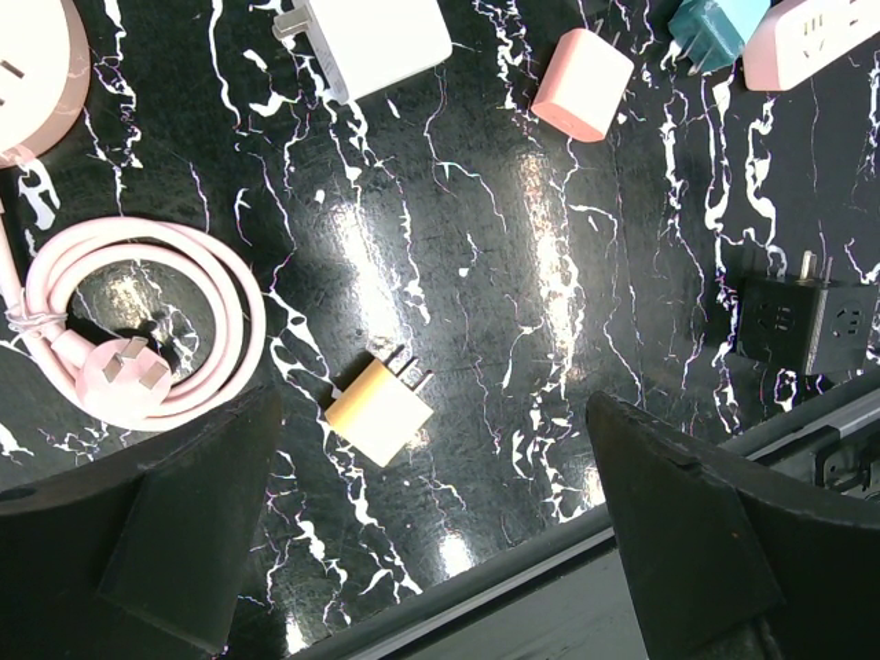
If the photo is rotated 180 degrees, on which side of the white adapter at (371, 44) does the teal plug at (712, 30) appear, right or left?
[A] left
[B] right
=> A
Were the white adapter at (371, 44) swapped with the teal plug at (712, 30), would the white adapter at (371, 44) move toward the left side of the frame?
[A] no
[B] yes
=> A
